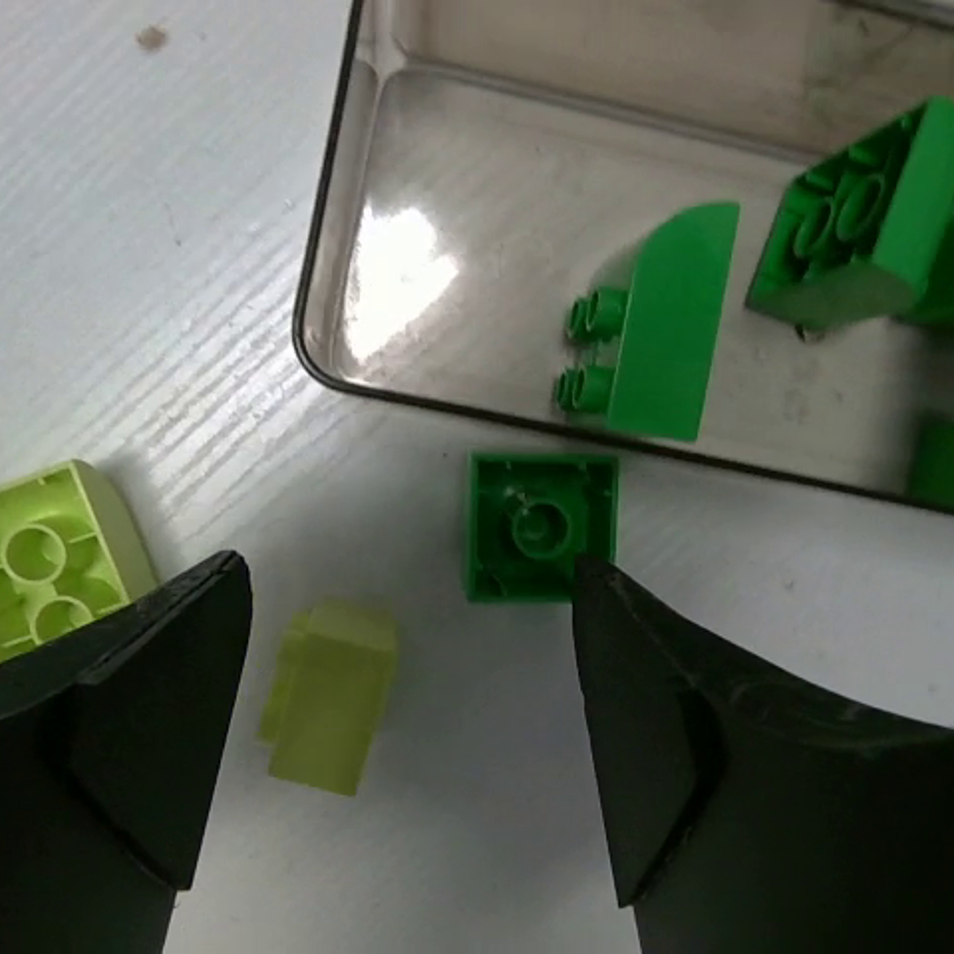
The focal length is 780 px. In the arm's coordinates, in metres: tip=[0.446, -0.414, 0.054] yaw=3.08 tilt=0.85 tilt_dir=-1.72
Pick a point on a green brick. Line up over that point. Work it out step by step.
Green brick: at (46, 555)
Going straight down, the gripper lands at: (399, 548)
Error right in the image ≈ -0.075 m
Error up in the image ≈ 0.001 m
Image right, in the arm's axes = (cos(yaw), sin(yaw)) = (cos(3.08), sin(3.08)) = (-0.998, 0.062)
Image up, in the arm's axes = (-sin(yaw), cos(yaw)) = (-0.062, -0.998)
Move = error right · image right + error up · image up = -0.075 · (-0.998, 0.062) + 0.001 · (-0.062, -0.998) = (0.075, -0.006) m
Target = tip + move = (0.446, -0.414) + (0.075, -0.006) = (0.521, -0.420) m
Distance to move = √(0.075² + (-0.006)²) = 0.075 m
Lined up already (within 0.02 m)? 0.075 ≥ 0.02, so no
